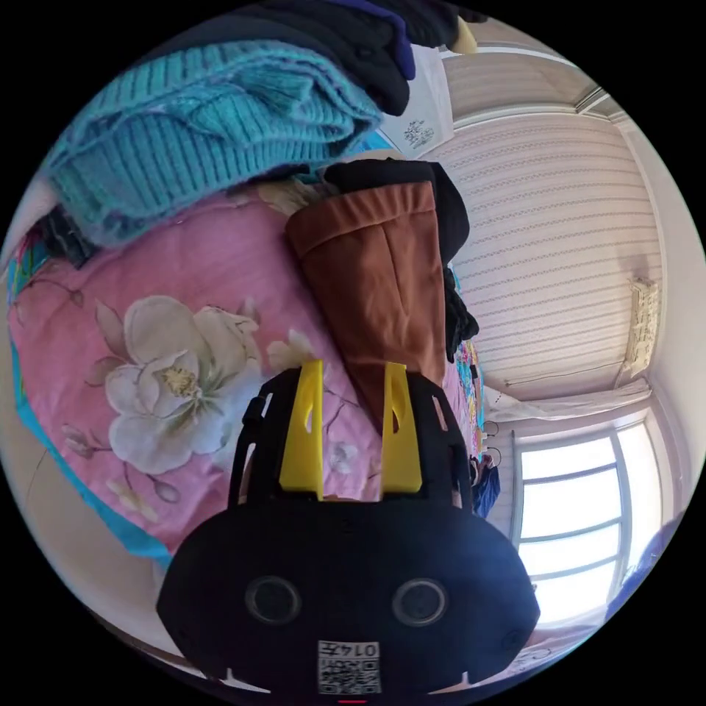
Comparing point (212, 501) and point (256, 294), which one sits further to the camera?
point (256, 294)

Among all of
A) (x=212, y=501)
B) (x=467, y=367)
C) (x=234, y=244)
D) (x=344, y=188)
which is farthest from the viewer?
(x=467, y=367)

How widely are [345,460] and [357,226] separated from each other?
203 mm

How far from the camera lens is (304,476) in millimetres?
62

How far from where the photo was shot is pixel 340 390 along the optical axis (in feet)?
0.618

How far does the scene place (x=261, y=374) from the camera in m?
0.131

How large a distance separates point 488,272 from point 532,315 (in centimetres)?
56.5

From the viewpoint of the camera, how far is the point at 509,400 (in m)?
1.752

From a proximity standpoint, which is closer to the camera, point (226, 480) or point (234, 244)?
point (226, 480)

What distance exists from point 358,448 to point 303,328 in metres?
0.130

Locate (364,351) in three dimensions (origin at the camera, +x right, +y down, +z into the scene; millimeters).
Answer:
(9, -8, 180)

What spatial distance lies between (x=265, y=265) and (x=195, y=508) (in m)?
0.181

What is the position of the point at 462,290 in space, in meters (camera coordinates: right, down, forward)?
(0.909, -0.581, 1.532)

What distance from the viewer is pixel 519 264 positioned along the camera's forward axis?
1186 millimetres

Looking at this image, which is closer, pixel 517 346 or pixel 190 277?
pixel 190 277

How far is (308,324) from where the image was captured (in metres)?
0.172

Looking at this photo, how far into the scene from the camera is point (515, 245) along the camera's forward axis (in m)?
1.119

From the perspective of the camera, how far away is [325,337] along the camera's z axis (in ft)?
0.607

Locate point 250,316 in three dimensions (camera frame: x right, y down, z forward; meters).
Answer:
(-0.074, -0.031, 0.132)

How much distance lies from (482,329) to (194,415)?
6.656 feet

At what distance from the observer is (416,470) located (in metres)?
0.064

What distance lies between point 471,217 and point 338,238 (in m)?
1.652

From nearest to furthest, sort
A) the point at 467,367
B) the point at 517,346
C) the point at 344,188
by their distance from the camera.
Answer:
the point at 344,188
the point at 467,367
the point at 517,346
